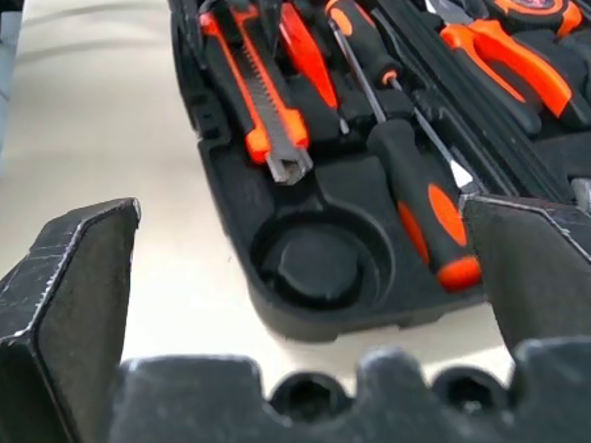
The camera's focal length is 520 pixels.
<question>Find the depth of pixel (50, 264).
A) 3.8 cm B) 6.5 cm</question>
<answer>B)</answer>
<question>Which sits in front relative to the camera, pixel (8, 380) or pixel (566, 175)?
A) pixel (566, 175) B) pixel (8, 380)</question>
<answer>B)</answer>
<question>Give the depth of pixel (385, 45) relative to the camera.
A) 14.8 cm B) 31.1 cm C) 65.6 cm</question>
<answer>B)</answer>
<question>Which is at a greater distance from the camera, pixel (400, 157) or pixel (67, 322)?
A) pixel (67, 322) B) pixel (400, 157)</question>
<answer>B)</answer>
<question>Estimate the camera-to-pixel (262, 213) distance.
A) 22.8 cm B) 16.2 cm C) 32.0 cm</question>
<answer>A)</answer>
